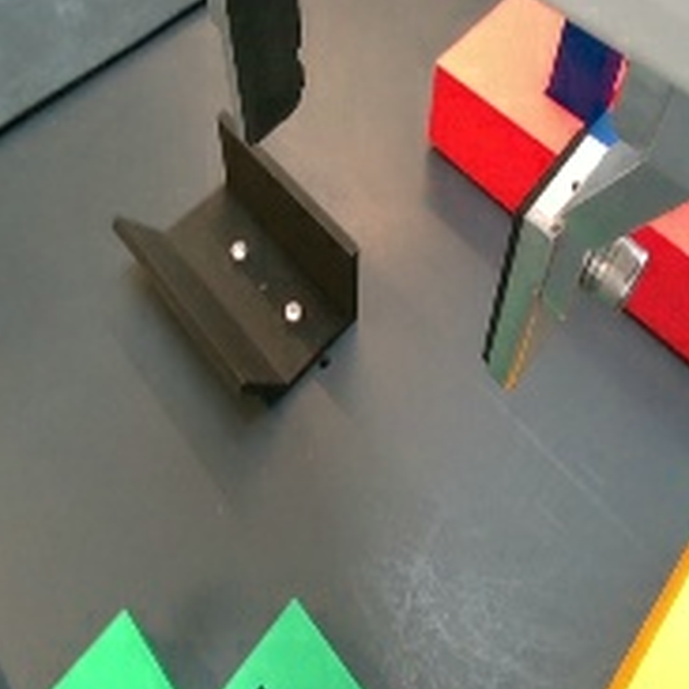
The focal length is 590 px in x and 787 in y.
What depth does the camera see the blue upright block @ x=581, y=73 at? ~34.3 centimetres
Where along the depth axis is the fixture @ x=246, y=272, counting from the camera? ~36.6 centimetres
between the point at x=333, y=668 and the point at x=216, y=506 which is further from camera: the point at x=216, y=506
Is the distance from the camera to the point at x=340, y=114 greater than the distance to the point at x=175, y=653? yes
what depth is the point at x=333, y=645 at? ~27.8 centimetres
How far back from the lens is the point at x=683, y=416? ~33.1 centimetres
